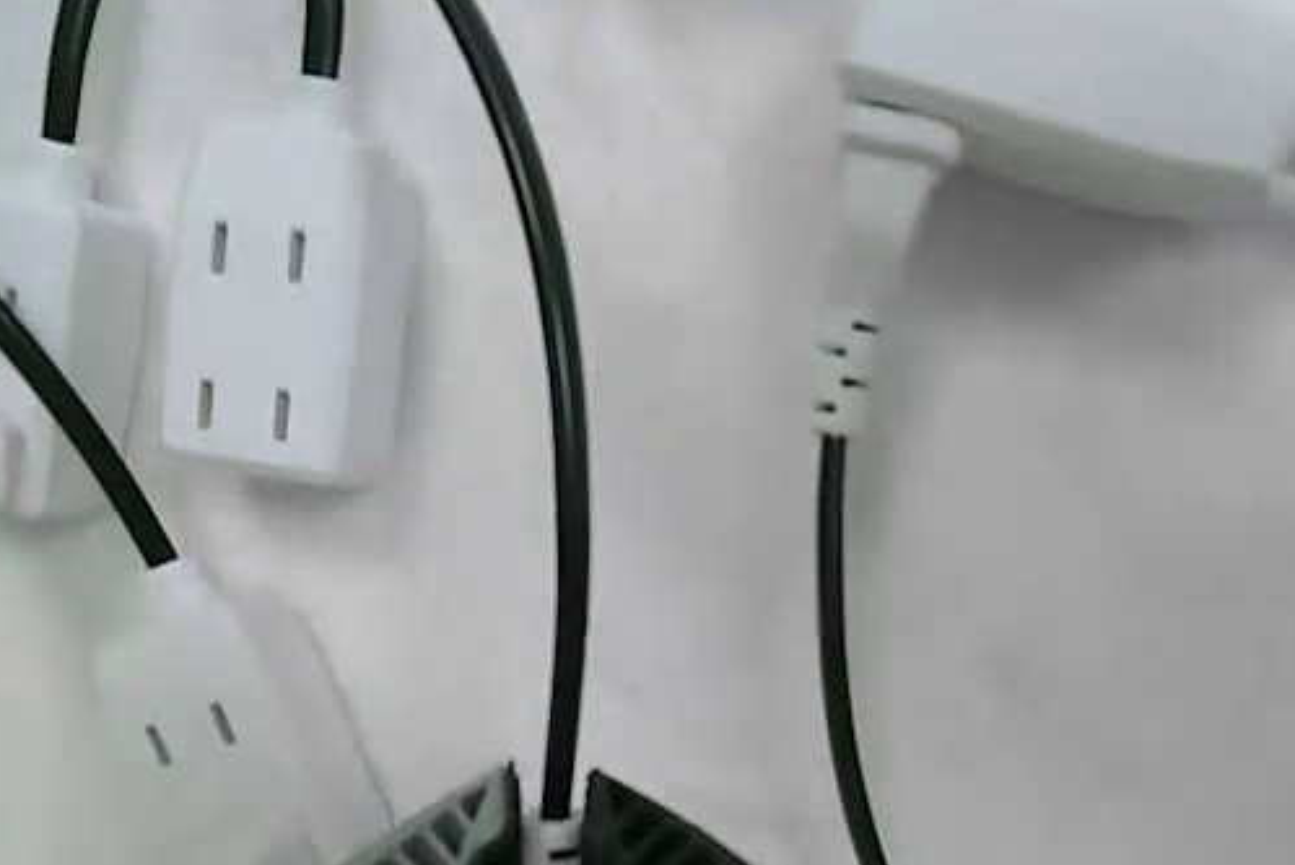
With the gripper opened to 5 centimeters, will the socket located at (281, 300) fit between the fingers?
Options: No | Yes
Yes
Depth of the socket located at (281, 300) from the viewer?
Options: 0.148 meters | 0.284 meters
0.148 meters
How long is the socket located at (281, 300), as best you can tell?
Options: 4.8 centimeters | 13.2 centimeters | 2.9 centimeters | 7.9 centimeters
4.8 centimeters
